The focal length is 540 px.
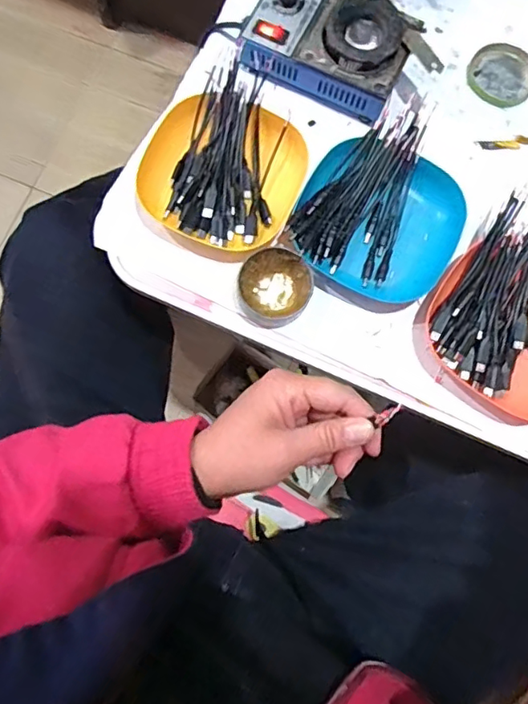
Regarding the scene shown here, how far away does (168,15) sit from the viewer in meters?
1.048

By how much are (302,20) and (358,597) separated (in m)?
0.535

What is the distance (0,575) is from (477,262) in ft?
1.340

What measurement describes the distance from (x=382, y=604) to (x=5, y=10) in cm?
154.8

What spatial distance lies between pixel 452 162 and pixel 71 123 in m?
0.932

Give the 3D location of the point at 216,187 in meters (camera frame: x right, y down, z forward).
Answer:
(-0.043, -0.147, 0.473)

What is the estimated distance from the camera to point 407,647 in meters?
0.477

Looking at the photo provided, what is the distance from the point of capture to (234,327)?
479 mm

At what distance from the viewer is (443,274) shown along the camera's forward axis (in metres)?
0.473

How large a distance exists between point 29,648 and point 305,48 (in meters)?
0.490

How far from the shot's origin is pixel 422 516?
557 mm

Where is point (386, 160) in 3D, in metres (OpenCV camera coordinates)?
(0.109, -0.171, 0.474)

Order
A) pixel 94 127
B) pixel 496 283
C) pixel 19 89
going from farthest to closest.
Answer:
pixel 19 89, pixel 94 127, pixel 496 283

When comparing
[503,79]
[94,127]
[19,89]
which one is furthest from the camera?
[19,89]

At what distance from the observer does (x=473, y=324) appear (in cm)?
45.2

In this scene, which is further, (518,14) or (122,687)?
(518,14)

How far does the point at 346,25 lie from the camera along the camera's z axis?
47.3 cm

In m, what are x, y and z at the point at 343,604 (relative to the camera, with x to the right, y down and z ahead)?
(0.071, 0.227, 0.512)

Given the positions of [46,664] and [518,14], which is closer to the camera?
[46,664]

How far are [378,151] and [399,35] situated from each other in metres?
0.104

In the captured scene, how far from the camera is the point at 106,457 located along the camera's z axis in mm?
355

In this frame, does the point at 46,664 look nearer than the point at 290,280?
Yes

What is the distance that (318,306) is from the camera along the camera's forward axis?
476 mm
